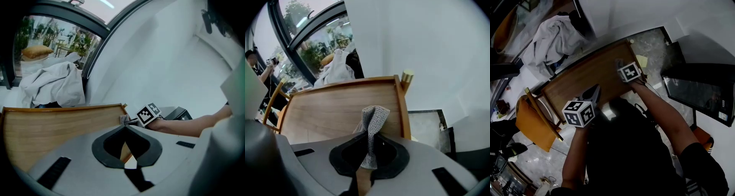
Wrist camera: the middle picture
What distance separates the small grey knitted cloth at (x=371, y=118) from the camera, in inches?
4.1 inches
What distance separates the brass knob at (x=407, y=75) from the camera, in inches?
4.3 inches
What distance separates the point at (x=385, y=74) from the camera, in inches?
13.1 inches
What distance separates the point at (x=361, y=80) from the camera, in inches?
6.9 inches
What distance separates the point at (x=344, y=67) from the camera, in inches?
13.2 inches
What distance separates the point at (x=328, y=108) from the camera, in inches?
6.4 inches
